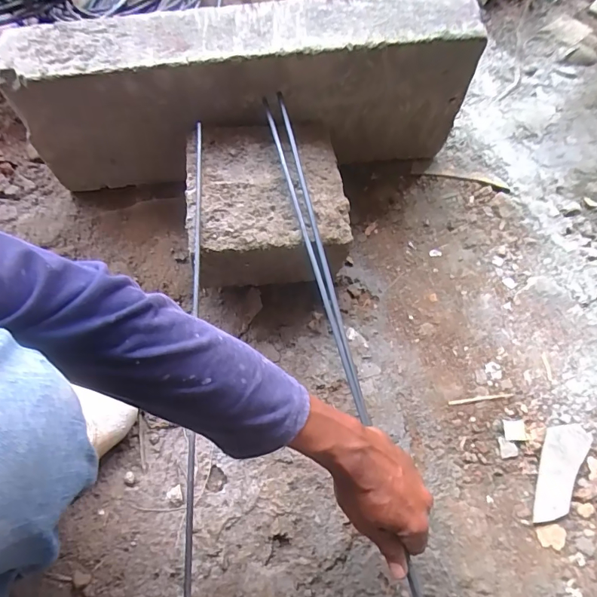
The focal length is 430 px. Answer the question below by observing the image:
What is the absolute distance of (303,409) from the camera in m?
0.348

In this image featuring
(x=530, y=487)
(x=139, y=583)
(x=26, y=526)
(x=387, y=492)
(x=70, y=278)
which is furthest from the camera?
(x=530, y=487)

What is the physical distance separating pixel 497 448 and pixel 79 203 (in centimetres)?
68.5

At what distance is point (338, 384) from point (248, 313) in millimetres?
159

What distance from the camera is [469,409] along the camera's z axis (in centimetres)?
55.6

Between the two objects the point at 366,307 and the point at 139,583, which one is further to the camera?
the point at 366,307

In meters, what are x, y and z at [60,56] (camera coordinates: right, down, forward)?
(-0.283, -0.287, 0.502)

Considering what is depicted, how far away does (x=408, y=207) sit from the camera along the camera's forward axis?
657 mm

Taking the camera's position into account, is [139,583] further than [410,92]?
No

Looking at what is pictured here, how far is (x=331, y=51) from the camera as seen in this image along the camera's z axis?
51.3 centimetres

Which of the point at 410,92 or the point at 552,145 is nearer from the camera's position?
the point at 410,92

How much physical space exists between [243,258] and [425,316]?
0.858ft

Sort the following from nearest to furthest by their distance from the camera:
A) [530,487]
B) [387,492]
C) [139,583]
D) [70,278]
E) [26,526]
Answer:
[26,526] < [70,278] < [387,492] < [139,583] < [530,487]

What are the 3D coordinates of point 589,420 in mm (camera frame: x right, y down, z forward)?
(358, 152, 555)

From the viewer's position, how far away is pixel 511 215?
26.06 inches

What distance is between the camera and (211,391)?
292 millimetres

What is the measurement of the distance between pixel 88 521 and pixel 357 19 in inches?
26.84

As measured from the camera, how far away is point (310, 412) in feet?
1.176

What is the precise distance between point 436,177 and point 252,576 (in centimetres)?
60.3

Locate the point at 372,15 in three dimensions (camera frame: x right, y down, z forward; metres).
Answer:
(0.087, -0.336, 0.529)

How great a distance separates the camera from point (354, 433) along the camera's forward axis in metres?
0.386

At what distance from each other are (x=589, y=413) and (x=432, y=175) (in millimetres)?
387

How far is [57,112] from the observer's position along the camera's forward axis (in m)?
0.526
